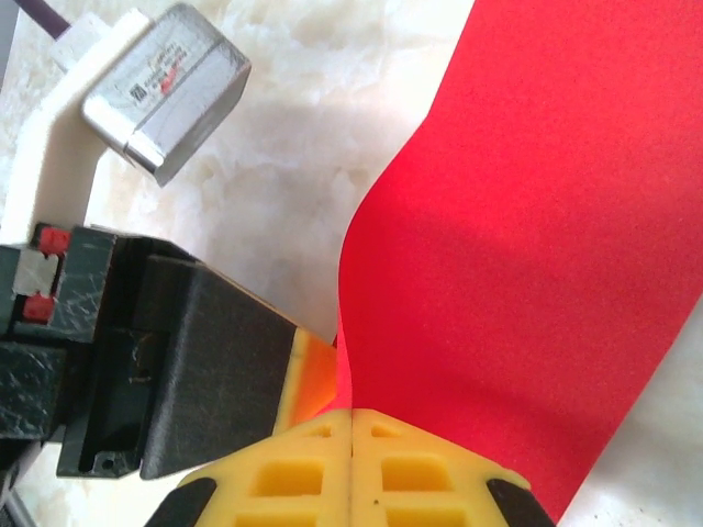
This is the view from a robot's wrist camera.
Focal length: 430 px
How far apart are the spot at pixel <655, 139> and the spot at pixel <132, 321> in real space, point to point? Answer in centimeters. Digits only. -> 14.2
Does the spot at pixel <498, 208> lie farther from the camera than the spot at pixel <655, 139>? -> yes
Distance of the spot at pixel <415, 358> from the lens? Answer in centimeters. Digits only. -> 14.2
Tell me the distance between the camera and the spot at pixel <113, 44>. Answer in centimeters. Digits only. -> 10.2
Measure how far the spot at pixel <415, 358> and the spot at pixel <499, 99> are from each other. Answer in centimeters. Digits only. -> 8.7
